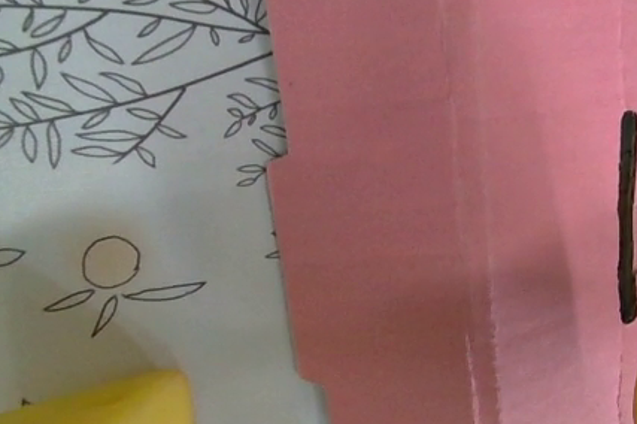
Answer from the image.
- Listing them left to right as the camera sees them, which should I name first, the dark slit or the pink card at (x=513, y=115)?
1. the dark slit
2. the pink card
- 2. the pink card
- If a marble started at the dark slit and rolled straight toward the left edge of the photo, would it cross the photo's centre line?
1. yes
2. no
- 1. yes
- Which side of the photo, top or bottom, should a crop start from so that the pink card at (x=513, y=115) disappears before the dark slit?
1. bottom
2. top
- 2. top
